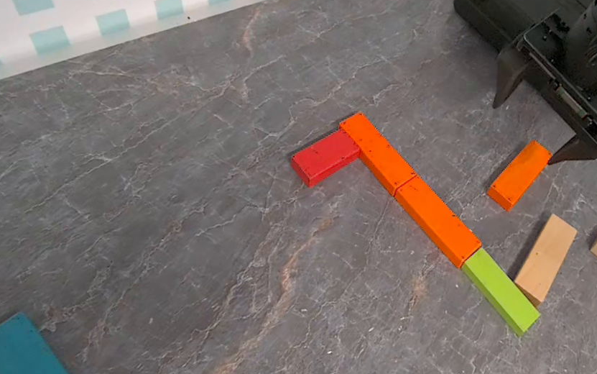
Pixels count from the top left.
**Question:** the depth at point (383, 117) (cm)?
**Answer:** 51.3 cm

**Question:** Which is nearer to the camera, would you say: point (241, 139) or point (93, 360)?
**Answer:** point (93, 360)

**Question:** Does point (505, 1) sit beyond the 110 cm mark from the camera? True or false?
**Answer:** false

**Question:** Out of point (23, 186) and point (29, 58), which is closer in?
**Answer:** point (23, 186)

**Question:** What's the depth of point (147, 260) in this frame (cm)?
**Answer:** 42.3 cm

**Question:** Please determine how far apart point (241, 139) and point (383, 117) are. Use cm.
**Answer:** 14.8 cm

